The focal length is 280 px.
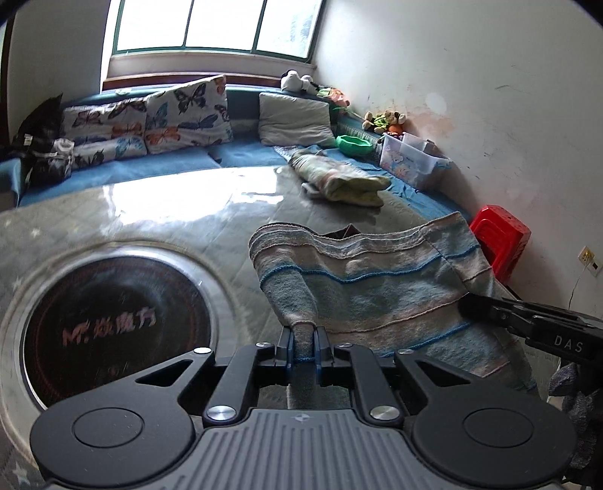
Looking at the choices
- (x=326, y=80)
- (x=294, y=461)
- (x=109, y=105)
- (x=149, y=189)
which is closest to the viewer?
(x=294, y=461)

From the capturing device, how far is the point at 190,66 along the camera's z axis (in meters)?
2.026

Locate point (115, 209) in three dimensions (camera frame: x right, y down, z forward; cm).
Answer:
(-32.1, -8.5, 38.4)

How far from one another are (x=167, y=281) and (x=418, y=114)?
2.143 meters

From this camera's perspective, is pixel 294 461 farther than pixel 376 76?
No

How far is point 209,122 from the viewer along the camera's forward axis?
1667mm

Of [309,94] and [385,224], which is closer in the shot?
[385,224]

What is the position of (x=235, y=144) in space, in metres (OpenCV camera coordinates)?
(-0.483, -0.808, 1.779)

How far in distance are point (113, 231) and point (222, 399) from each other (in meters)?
0.394

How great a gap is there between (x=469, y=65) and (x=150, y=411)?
7.146 ft

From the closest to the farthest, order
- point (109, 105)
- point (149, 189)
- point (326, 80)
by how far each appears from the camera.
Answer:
point (149, 189), point (109, 105), point (326, 80)

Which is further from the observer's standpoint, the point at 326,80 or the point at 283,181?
the point at 326,80

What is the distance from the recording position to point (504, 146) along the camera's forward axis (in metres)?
1.280

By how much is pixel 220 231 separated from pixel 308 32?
10.889 feet

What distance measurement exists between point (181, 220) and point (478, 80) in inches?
77.54

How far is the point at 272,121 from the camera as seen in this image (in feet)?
6.395

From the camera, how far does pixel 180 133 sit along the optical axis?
155.9 cm

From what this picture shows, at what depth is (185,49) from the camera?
2008 mm

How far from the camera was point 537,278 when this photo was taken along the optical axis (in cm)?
125.2

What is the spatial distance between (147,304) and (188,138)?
5.491 feet

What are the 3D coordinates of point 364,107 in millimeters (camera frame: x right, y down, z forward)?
(553, -1398, 2226)

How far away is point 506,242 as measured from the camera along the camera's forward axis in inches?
45.58

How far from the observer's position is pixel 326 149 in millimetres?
1959
